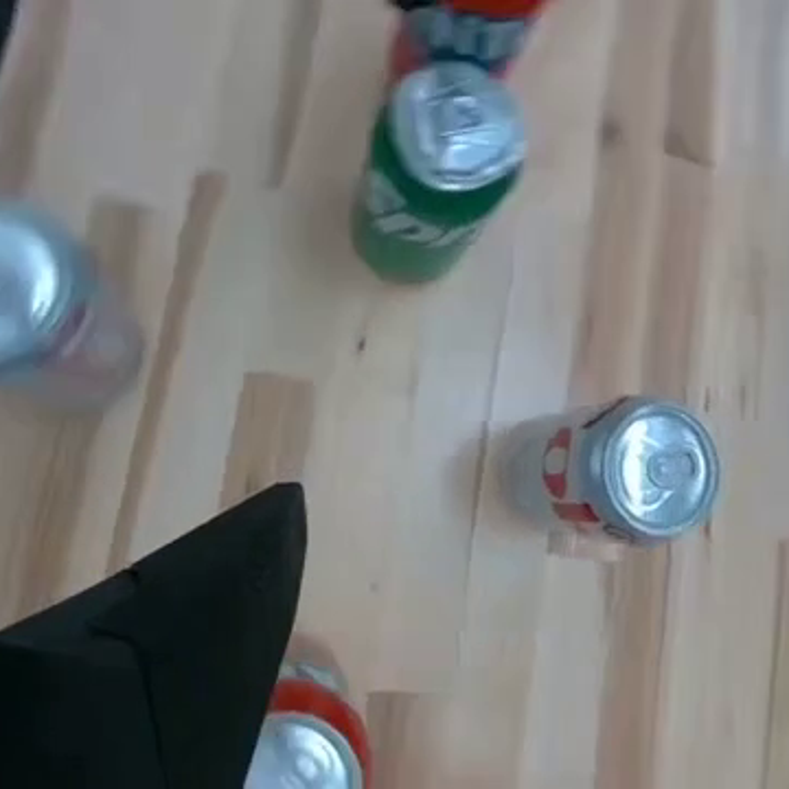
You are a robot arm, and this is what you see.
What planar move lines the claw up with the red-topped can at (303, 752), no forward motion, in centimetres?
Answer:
left 7.6, down 13.8
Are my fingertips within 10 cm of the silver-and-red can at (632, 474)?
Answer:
no
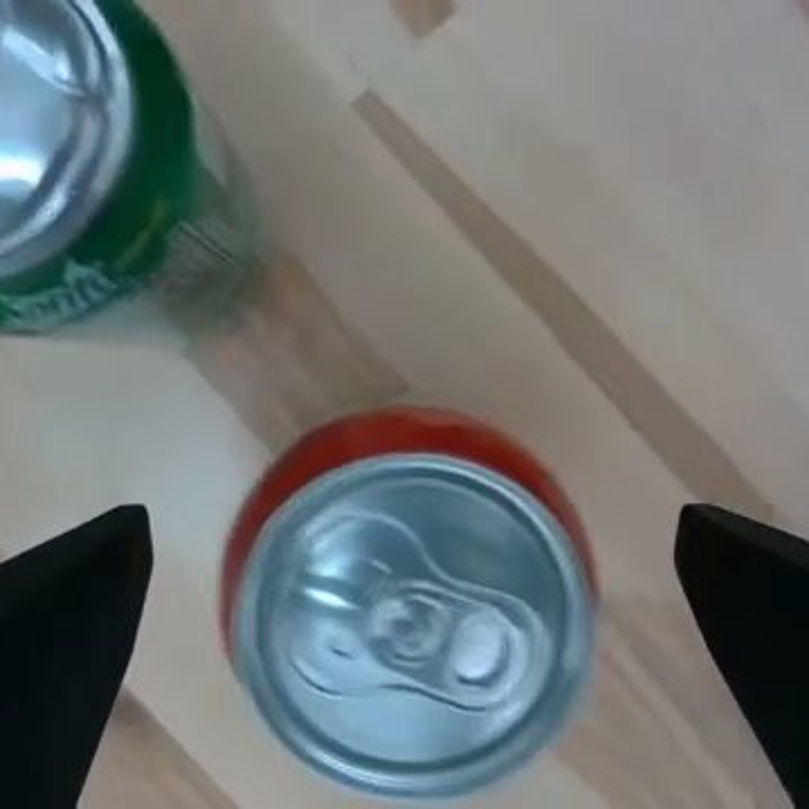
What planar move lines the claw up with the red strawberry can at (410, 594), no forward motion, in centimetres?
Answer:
left 0.1, down 0.4
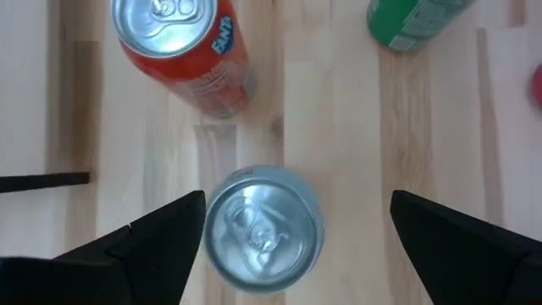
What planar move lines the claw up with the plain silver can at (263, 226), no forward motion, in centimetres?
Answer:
left 1.4, down 1.4
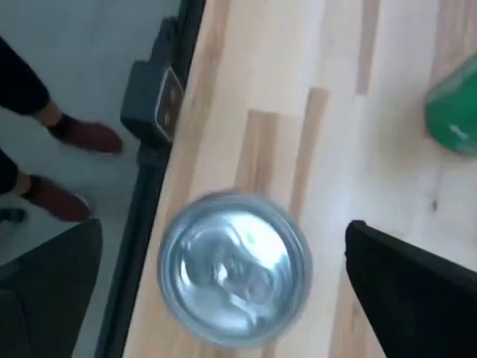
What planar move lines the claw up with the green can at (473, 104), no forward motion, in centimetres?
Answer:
right 16.2, up 3.2
